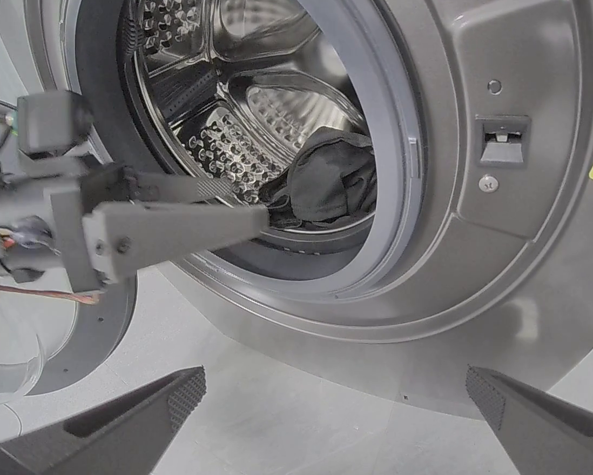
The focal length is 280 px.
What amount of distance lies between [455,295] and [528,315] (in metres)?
0.051

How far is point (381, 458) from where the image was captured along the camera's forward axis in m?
0.373

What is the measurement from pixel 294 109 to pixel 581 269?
462mm

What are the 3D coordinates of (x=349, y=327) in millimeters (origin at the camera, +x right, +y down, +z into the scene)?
(52, 91, 270)

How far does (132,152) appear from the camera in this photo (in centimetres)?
29.1

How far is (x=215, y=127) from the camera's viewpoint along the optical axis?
501mm

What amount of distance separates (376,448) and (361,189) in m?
0.417

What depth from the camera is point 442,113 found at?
3.71 inches

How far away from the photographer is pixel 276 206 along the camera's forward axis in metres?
0.356

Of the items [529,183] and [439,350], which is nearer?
[529,183]

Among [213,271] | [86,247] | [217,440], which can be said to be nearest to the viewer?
[86,247]

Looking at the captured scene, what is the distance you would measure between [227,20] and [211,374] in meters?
0.724

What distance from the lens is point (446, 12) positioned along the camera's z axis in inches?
2.71

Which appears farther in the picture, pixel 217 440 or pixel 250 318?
pixel 217 440

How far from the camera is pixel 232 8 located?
15.72 inches

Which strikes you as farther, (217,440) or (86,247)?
(217,440)

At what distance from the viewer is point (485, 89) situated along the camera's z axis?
7.9 centimetres

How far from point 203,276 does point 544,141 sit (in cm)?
38.9

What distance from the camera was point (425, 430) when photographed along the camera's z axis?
37.7 cm

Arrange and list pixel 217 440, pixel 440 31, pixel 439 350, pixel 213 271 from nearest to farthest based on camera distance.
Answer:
1. pixel 440 31
2. pixel 439 350
3. pixel 213 271
4. pixel 217 440

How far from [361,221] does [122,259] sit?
0.704 ft

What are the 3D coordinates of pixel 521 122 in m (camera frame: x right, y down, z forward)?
(0.081, -0.042, 0.078)

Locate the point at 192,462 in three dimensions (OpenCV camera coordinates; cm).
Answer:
(-22.0, 45.0, 46.3)
